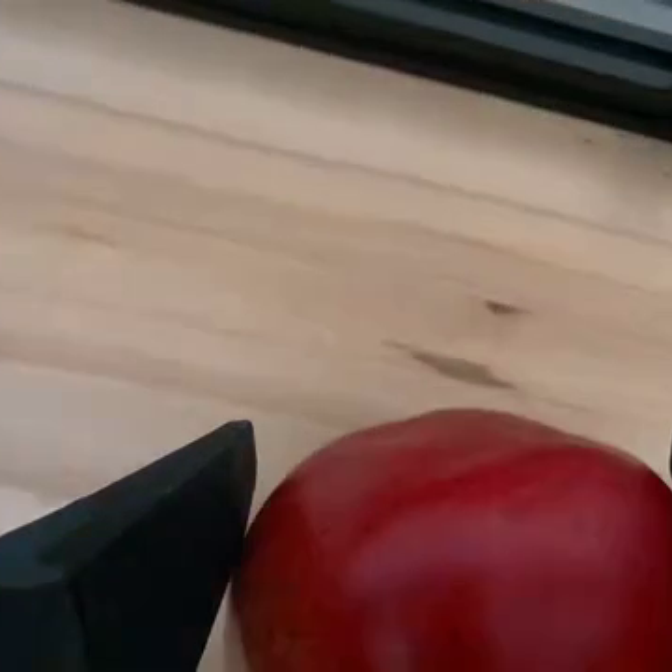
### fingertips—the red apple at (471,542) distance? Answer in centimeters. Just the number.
4

